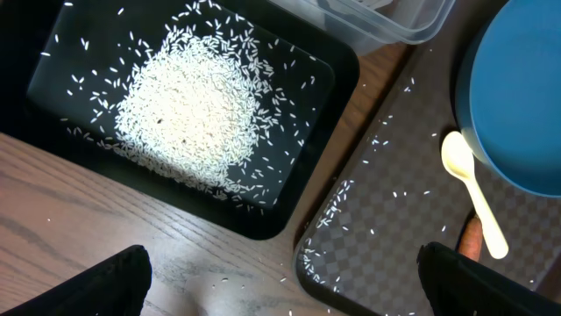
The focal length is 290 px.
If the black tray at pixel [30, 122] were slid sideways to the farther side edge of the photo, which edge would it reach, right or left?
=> right
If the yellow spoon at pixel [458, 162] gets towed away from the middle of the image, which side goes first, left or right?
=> right
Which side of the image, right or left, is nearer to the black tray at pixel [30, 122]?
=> left
